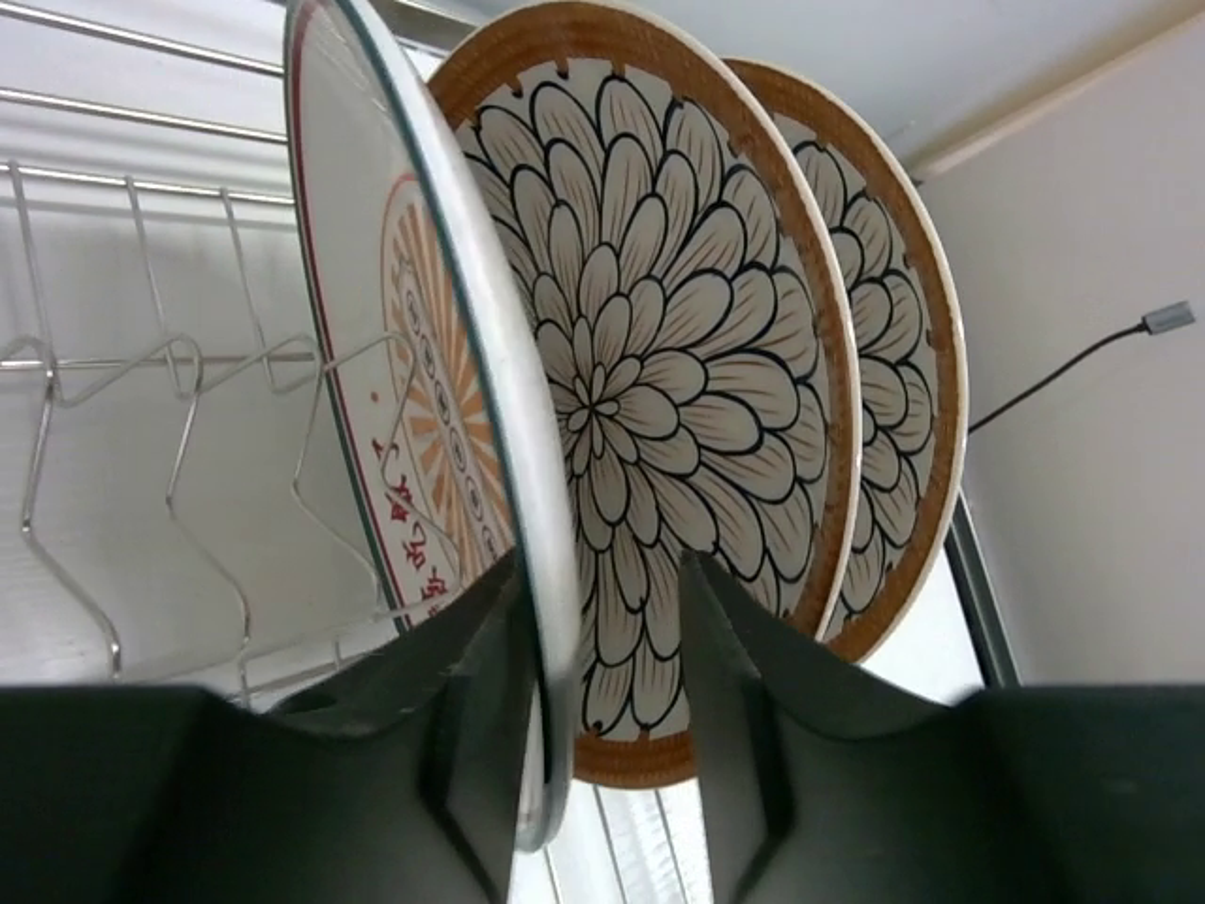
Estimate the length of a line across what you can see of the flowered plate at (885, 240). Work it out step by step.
Physical size ≈ 12.5 cm
Edges: (829, 95), (909, 601)
Size in pixels = √((909 − 829)² + (601 − 95)²) = 512 px
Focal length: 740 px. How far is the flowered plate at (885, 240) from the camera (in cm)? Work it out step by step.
Distance from the camera = focal length × physical size / size in pixels = 740 × 12.5 / 512 = 18.1 cm
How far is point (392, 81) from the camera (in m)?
0.108
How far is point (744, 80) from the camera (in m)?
0.197
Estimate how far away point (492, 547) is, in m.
0.191
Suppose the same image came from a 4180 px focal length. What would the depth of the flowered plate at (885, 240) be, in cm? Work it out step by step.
Distance from the camera = focal length × physical size / size in pixels = 4180 × 12.5 / 512 = 102.1 cm
